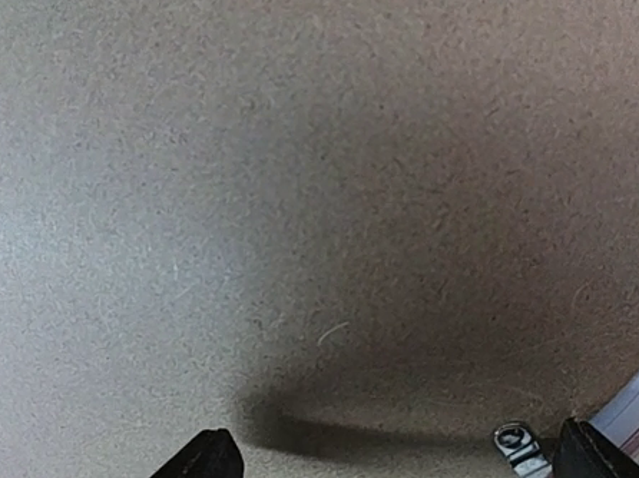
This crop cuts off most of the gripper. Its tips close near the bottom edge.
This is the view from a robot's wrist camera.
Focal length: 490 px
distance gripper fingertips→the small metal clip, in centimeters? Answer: 2.8 centimeters
